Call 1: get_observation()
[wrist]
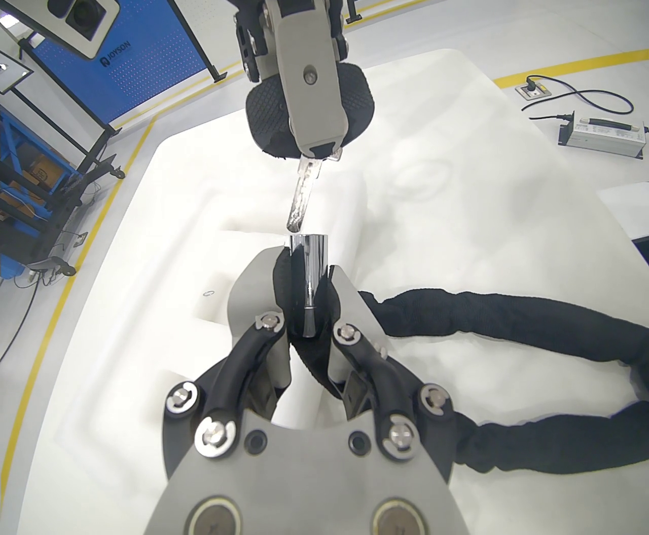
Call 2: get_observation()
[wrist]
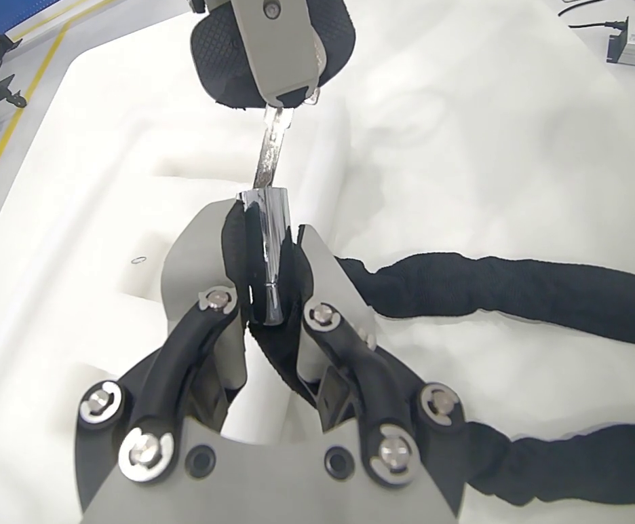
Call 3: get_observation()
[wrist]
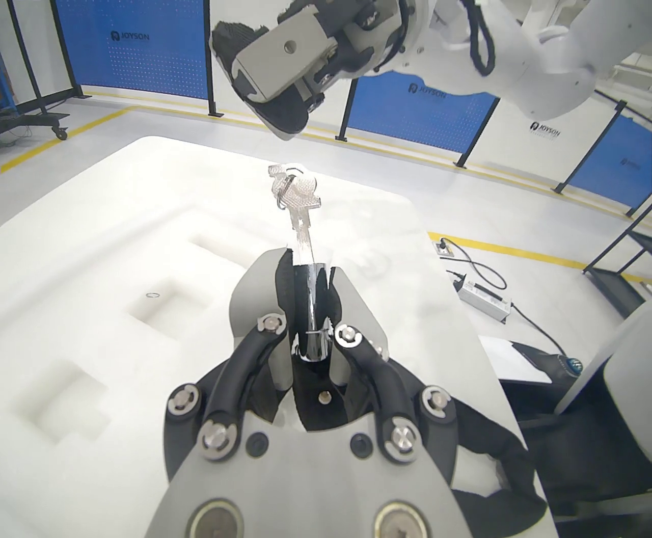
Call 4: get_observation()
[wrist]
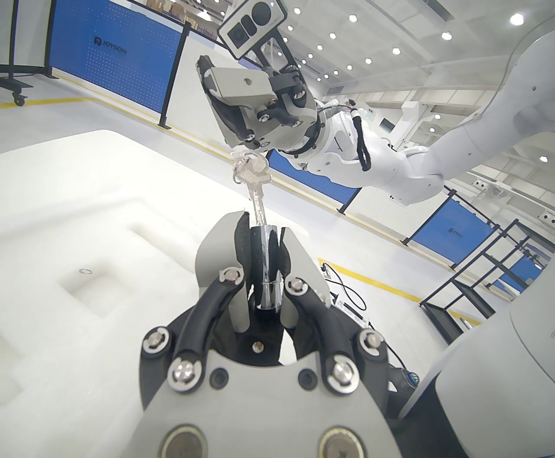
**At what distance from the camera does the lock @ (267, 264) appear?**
11.0 cm

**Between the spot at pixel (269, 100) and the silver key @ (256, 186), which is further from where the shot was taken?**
the spot at pixel (269, 100)

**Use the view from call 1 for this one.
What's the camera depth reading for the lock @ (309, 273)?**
11.7 cm

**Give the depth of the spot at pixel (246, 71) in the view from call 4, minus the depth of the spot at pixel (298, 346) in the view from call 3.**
2.2 cm

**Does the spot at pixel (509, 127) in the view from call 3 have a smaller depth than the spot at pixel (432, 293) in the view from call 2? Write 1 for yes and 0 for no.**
0

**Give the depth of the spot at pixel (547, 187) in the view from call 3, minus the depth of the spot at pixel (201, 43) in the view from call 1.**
77.9 cm

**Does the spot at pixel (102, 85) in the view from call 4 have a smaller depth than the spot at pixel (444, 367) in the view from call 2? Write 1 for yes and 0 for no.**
0

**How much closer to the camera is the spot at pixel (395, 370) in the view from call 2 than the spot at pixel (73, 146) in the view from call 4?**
28.2 cm

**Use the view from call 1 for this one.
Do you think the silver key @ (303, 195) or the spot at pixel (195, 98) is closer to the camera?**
the silver key @ (303, 195)

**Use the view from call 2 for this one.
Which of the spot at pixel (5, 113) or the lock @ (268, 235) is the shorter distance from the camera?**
the lock @ (268, 235)

